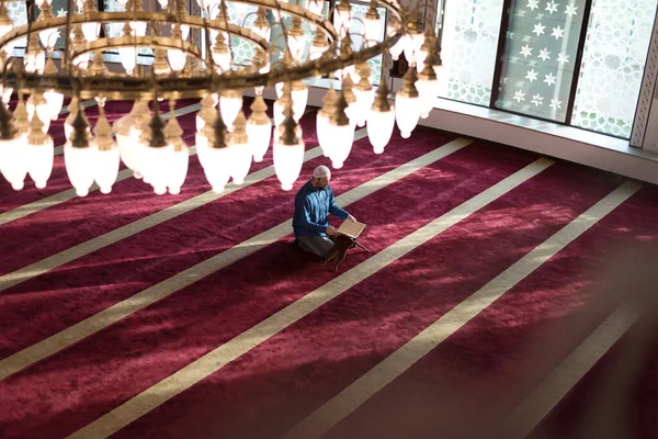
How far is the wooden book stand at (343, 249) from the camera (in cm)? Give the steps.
Endpoints: (323, 263), (359, 242)
Physical span ≈ 30.0 cm
Apparent span = √((359 − 323)² + (263 − 242)²) = 42 px
Focal length ≈ 930 px
Distance = focal length × physical span ÷ apparent span = 930 × 30.0 ÷ 42 = 664.3 cm
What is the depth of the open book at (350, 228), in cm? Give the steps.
Endpoints: (340, 224), (362, 232)
Physical span ≈ 17.1 cm
Apparent span = √((362 − 340)² + (232 − 224)²) = 23 px
Distance = focal length × physical span ÷ apparent span = 930 × 17.1 ÷ 23 = 691.4 cm
